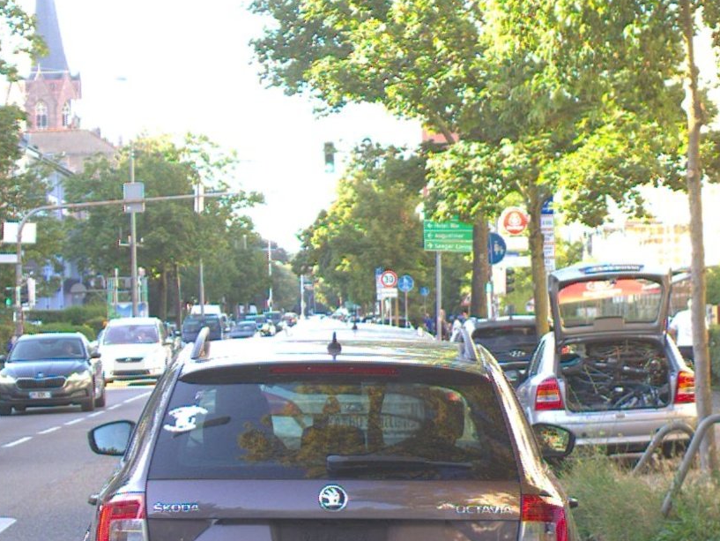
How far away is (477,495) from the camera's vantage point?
9471 millimetres

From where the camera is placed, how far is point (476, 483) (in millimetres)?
9540

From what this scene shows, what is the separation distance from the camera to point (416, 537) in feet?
30.9

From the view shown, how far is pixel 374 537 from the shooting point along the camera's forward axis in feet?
30.7

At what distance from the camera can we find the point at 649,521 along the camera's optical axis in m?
20.1

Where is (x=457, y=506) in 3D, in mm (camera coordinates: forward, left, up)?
(9413, -304, -729)

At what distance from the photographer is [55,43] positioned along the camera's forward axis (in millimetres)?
43016

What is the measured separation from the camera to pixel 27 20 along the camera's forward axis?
41.8m

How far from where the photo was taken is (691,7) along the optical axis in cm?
2076

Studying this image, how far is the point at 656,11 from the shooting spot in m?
22.6
